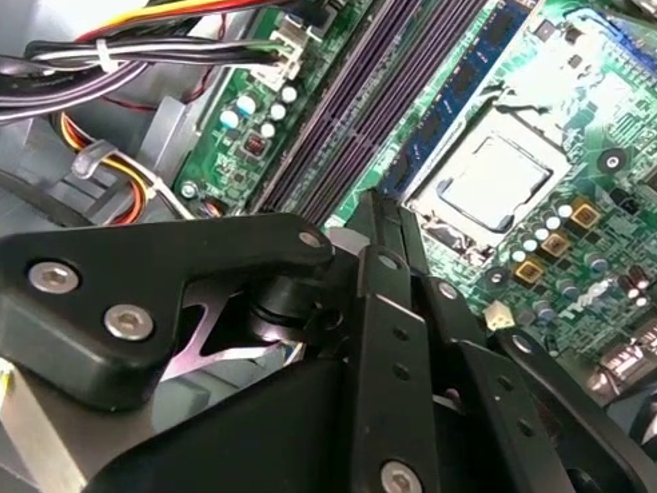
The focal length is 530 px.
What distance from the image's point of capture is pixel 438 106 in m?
0.219

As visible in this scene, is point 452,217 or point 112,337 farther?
point 452,217

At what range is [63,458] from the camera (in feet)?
0.215

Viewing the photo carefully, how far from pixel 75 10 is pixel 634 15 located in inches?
8.51

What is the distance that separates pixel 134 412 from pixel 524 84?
0.642 feet

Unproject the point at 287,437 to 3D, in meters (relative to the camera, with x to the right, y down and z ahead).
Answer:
(-0.005, 0.026, 0.070)

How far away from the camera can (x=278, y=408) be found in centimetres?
7.4

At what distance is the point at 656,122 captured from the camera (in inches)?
8.50

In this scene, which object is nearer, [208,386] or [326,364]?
[326,364]

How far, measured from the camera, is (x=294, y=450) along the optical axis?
6.9cm

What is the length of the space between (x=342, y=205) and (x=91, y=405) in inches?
7.27

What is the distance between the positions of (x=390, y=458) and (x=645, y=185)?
21.9 cm

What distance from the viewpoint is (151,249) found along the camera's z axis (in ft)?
0.292

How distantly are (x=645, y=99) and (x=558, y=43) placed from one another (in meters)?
0.045

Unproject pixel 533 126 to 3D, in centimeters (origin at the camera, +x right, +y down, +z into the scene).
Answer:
(8.5, -5.0, 21.8)

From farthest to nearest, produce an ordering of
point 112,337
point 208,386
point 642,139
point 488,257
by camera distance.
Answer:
point 208,386 → point 488,257 → point 642,139 → point 112,337

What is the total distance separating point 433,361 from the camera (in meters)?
0.106

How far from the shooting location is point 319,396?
0.261 ft

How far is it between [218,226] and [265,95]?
0.420 ft

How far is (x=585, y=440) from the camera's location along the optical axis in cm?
9.7

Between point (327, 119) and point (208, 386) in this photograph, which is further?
point (208, 386)

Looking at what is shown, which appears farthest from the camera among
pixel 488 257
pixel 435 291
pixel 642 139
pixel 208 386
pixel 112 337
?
pixel 208 386

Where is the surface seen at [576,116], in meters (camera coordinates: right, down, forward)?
(0.103, -0.054, 0.218)
